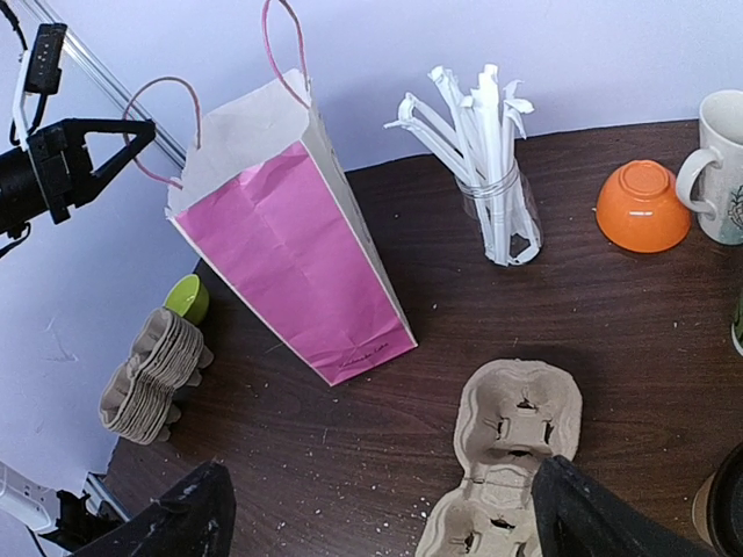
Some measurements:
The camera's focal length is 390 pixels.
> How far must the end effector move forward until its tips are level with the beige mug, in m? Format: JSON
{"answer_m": 0.210}
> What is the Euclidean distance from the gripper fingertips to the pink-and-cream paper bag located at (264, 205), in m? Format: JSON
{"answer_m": 0.230}
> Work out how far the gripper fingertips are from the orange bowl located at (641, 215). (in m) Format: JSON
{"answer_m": 0.383}
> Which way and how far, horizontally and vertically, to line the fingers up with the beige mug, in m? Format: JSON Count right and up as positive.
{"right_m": 0.300, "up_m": 0.077}
